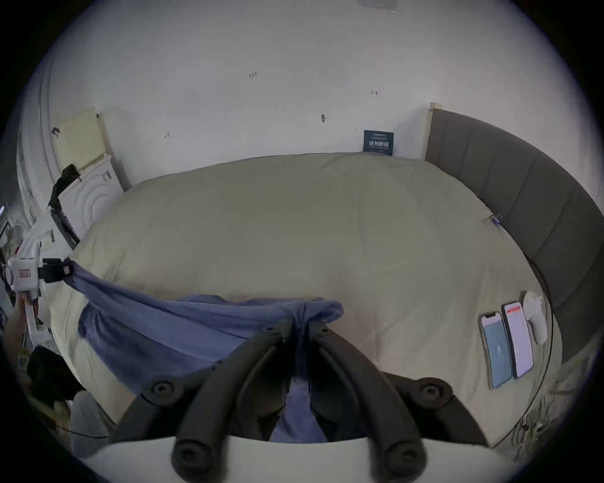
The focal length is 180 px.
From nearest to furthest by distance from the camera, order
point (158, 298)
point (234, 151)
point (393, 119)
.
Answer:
point (158, 298), point (393, 119), point (234, 151)

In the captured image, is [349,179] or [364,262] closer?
[364,262]

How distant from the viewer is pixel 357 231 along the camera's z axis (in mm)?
368

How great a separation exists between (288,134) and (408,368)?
102.3cm

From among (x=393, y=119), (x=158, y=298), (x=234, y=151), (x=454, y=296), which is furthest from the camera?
(x=234, y=151)

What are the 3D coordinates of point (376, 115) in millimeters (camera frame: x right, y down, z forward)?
(390, -665, 734)

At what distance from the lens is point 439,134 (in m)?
0.588

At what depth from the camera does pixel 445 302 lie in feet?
0.750

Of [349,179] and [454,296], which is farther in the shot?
[349,179]

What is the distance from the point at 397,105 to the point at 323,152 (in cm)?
50.6

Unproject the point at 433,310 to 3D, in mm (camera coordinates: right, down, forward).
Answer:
(212, 112, 226)

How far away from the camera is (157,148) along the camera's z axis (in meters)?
0.838

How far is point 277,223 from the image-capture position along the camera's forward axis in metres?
0.409

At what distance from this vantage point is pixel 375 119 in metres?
0.750

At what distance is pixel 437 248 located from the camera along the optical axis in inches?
12.20

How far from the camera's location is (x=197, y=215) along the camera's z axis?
1.543ft

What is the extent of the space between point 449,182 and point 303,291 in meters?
0.672

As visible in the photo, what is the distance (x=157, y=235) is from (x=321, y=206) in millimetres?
489

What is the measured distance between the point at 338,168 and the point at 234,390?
70.9cm

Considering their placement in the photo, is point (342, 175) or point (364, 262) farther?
point (342, 175)

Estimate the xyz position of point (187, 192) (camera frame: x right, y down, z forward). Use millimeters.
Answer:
(-468, -202, 620)

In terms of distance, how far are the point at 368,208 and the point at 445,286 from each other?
261 mm

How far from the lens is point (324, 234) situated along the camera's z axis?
369 mm
